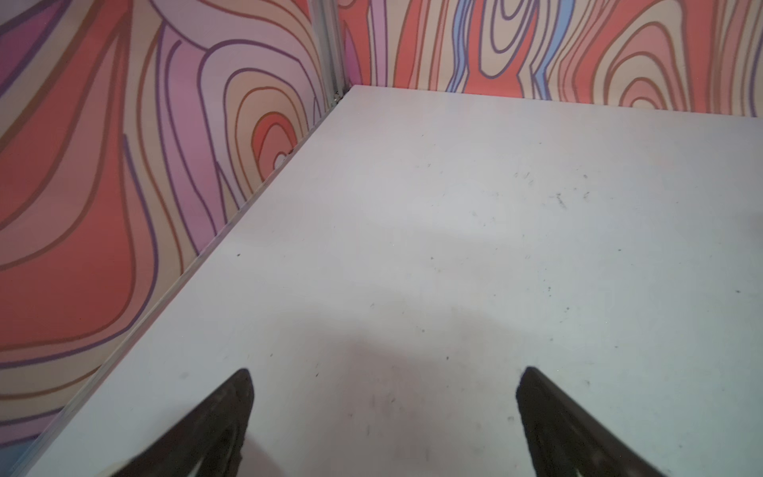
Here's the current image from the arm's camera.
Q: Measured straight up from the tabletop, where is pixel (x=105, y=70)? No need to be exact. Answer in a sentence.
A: Its height is 12 cm.
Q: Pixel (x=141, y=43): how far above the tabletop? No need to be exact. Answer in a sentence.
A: Its height is 13 cm.
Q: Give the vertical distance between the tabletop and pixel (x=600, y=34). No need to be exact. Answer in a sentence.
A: It's 7 cm up.
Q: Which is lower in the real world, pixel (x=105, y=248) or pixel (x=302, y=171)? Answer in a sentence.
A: Pixel (x=302, y=171) is lower.
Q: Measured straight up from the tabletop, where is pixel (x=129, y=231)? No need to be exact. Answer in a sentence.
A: Its height is 2 cm.
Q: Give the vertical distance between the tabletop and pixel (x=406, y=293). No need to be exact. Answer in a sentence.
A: Its height is 0 cm.
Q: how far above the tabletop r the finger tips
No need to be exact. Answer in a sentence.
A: The drop is 9 cm.
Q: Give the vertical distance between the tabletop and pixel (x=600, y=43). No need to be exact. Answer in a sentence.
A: Its height is 6 cm.
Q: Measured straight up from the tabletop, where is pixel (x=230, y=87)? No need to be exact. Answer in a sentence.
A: It's 7 cm up.
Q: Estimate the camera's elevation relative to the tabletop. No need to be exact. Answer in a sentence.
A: The camera is at 19 cm.
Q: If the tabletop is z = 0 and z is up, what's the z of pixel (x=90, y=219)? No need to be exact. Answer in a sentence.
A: Its height is 5 cm.
